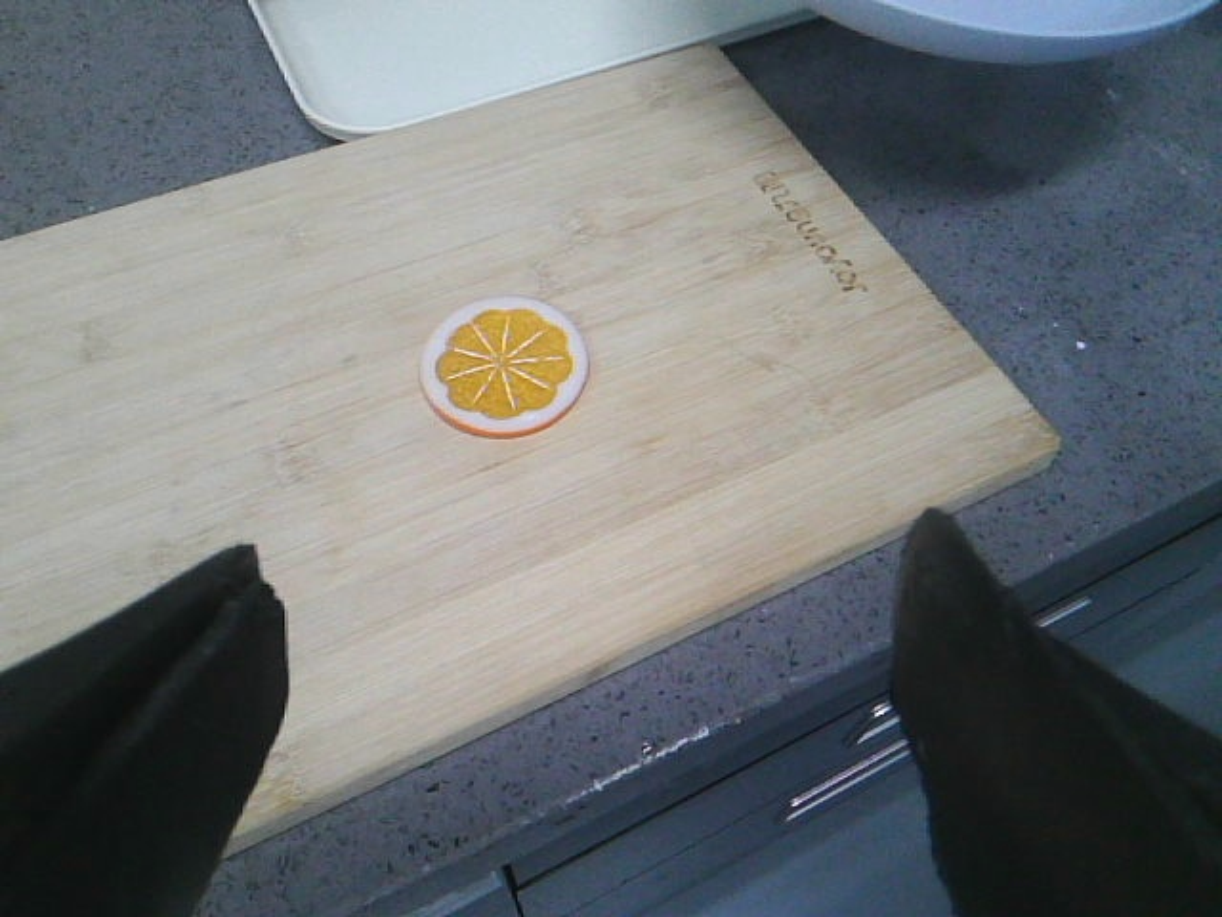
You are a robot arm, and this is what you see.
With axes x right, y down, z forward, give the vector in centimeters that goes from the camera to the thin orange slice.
(-3.6, -1.8, 31.8)
